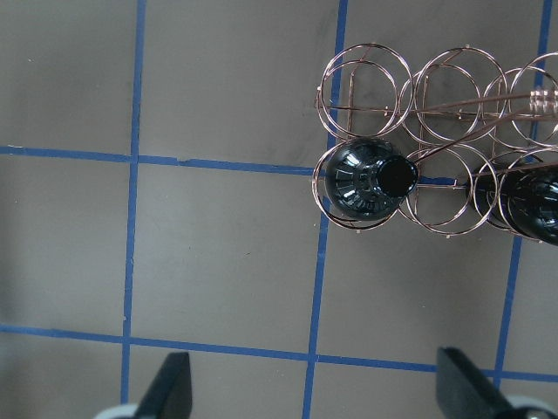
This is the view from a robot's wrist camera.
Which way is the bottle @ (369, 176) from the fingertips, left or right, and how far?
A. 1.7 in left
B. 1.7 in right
B
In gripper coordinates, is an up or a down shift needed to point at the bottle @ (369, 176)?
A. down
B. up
B
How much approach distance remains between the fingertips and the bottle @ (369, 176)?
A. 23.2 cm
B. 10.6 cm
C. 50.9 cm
B
